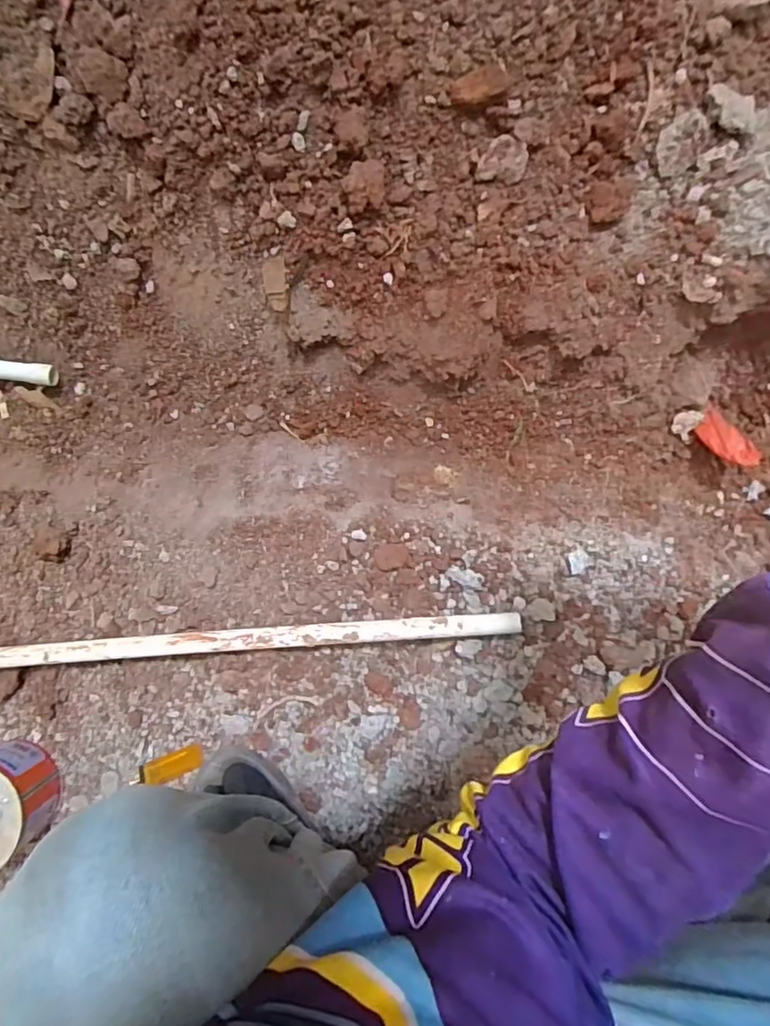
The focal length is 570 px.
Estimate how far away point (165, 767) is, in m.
0.58
